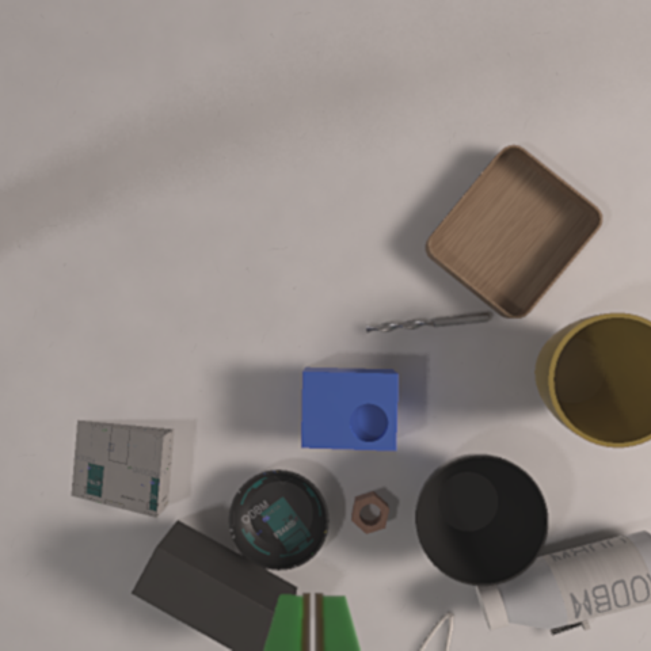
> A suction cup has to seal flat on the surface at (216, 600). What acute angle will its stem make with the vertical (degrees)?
0
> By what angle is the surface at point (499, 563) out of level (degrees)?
70
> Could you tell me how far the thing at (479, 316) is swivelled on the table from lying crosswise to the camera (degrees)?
6
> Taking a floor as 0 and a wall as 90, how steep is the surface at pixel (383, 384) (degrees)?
0
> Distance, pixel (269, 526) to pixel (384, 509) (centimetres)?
9
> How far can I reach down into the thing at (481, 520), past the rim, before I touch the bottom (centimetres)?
5
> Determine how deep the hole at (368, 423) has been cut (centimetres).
1
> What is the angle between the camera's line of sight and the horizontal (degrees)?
89
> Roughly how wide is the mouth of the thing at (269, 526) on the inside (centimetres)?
7
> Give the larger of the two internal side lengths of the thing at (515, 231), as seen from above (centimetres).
10
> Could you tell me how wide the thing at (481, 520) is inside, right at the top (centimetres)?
9
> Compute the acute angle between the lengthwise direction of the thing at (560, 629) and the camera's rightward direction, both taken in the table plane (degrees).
21
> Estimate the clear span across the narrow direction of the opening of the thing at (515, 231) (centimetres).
9
